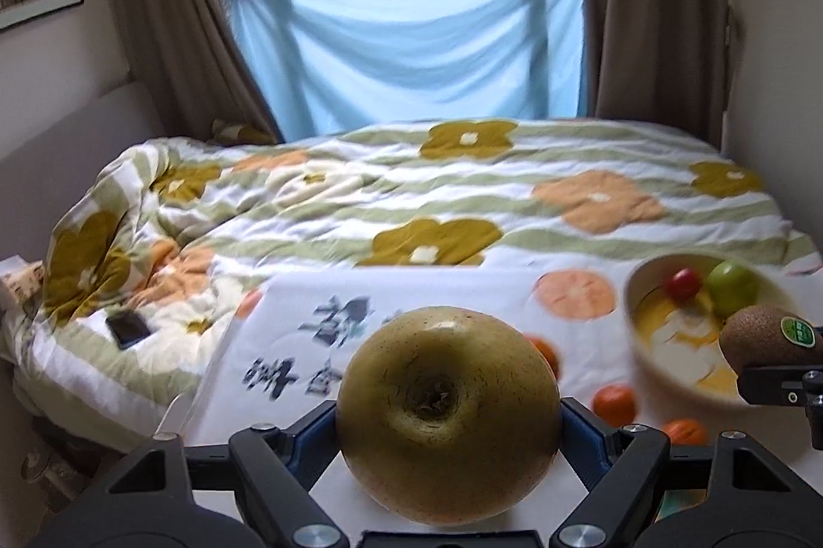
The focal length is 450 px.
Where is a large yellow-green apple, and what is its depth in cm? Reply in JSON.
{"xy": [449, 415], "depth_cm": 11.0}
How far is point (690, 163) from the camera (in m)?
1.058
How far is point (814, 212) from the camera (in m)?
0.876
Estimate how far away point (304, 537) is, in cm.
6.1
